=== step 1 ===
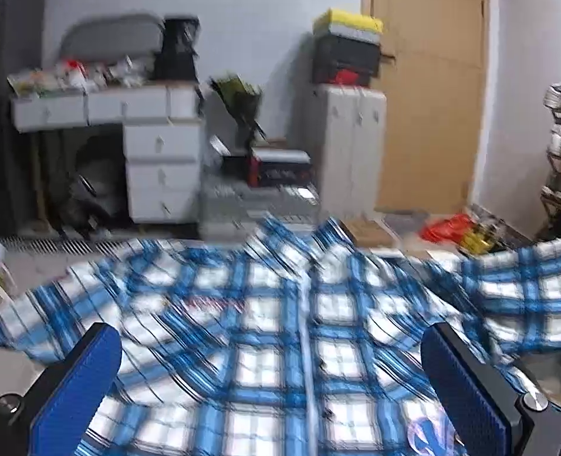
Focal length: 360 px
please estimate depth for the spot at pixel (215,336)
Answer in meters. 0.45
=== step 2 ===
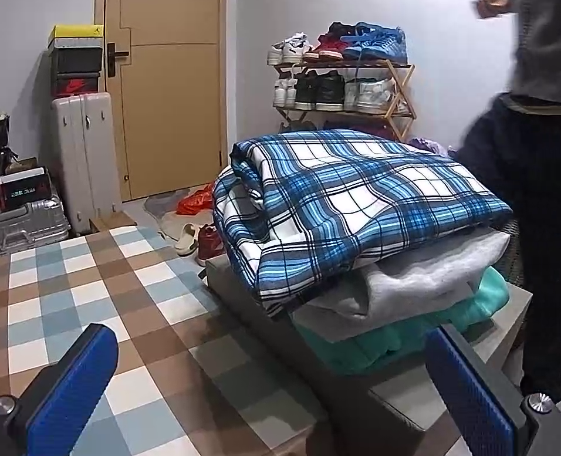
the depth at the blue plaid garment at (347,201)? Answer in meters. 0.28
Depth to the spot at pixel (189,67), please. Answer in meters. 2.08
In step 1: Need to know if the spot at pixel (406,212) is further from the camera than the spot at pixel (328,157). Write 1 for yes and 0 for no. 1
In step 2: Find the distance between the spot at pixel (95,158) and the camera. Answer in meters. 1.48
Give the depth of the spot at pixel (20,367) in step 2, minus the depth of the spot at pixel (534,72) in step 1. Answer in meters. -1.24
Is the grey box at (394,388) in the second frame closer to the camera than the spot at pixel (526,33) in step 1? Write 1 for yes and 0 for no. 1
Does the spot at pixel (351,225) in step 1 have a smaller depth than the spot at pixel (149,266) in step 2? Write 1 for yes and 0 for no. 0
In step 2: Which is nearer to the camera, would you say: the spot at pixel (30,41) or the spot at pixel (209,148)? spot at pixel (30,41)
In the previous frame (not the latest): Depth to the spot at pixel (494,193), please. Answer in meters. 2.09
